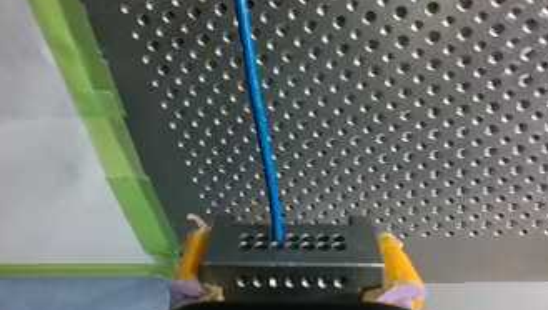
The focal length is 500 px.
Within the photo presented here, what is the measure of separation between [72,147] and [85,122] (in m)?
0.038

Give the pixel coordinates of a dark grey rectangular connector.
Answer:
(290,269)

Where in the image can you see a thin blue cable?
(257, 102)

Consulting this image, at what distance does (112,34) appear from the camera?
1.256ft

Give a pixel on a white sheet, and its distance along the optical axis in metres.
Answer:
[7,167], 0.509 metres

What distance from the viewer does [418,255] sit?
0.469 m

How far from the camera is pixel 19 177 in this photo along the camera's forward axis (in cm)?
51.3

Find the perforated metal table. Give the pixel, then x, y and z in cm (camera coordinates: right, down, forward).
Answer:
(472, 85), at (14.0, -4.9, 35.4)

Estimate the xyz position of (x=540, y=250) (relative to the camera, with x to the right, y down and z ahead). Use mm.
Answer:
(236, 85, 438)

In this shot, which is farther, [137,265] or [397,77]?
[137,265]

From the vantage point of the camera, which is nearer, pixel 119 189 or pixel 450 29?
pixel 450 29

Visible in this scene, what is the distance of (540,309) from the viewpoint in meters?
0.489

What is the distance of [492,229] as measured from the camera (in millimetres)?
432

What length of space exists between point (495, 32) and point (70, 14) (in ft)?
0.985

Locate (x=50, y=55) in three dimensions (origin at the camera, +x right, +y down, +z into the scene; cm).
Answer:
(-17.7, -7.8, 40.7)

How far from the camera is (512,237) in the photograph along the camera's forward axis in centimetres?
43.4

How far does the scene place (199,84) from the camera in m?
0.395

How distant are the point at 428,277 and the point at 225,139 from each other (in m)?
0.241

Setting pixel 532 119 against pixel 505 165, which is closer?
pixel 532 119

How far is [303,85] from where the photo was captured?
0.379 metres

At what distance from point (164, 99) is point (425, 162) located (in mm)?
218
